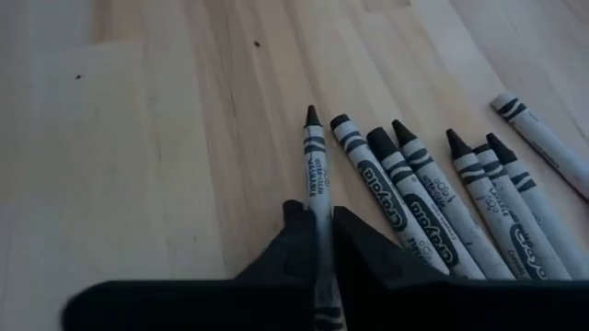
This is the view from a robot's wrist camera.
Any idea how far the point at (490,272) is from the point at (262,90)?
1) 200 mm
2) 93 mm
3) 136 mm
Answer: 2) 93 mm
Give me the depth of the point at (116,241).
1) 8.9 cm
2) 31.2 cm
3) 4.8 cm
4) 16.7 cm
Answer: 1) 8.9 cm
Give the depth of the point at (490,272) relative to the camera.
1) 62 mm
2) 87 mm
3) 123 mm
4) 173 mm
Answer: 2) 87 mm
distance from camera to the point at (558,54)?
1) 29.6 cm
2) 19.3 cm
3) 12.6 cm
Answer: 3) 12.6 cm
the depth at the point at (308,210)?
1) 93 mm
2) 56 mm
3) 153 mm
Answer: 1) 93 mm
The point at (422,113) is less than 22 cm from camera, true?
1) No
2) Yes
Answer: 2) Yes
